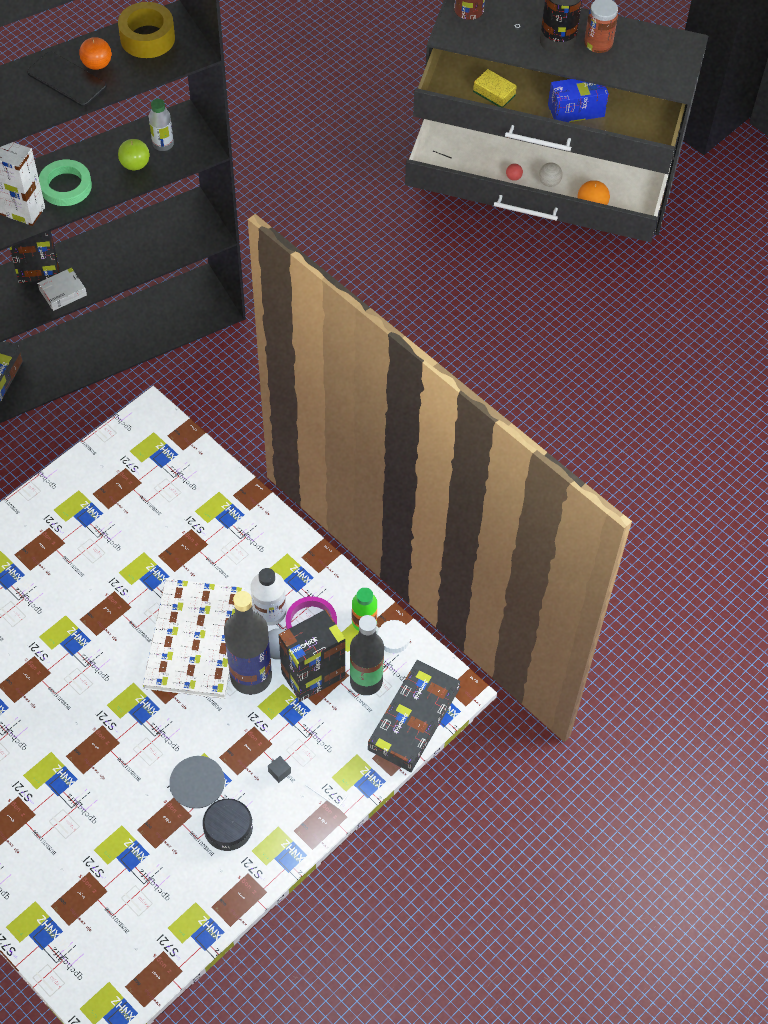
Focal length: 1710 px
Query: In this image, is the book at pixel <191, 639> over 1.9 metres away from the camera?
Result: yes
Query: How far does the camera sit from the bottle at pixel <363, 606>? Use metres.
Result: approximately 3.08 metres
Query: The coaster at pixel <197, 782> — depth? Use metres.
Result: approximately 3.00 metres
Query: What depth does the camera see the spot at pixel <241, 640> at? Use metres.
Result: approximately 2.92 metres
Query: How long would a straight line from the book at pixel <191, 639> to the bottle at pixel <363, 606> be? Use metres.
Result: approximately 0.32 metres
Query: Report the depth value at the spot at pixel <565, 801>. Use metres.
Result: approximately 3.72 metres
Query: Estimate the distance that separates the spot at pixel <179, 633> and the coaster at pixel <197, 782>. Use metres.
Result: approximately 0.29 metres
